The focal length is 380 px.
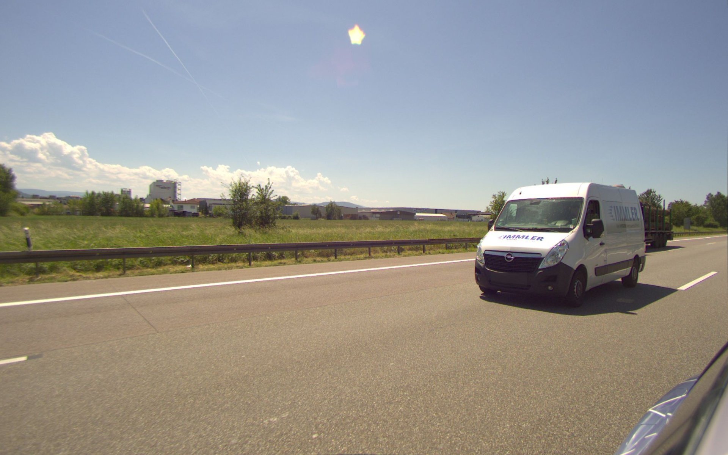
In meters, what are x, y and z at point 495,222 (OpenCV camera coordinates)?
(3.30, -0.02, 9.08)

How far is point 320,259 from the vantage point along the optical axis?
1534 cm

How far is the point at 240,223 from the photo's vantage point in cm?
2028

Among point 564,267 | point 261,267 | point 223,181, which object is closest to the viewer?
point 564,267

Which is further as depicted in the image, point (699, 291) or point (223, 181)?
point (223, 181)

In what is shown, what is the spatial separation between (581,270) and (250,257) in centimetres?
1075

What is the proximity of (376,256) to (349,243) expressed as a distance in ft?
4.80

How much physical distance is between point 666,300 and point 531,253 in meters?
2.92

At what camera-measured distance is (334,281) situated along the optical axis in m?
9.68

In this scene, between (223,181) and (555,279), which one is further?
(223,181)

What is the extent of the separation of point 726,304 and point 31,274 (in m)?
16.5

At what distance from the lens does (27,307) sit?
669 centimetres

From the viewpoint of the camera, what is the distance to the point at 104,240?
1370 cm

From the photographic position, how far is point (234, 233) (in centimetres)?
1754

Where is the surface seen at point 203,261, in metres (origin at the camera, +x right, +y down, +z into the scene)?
(-6.01, 1.42, 14.49)

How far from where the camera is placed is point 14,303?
7.30 m

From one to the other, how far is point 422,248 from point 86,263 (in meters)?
16.4

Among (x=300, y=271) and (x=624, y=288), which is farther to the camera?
(x=300, y=271)

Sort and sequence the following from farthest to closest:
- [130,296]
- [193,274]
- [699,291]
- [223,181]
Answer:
[223,181], [193,274], [699,291], [130,296]

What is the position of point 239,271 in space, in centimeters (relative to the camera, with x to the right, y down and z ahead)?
(-367, 143, 1157)

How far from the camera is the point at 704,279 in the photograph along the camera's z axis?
407 inches

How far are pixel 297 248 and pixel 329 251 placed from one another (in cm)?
356

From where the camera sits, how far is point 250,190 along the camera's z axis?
68.5 ft
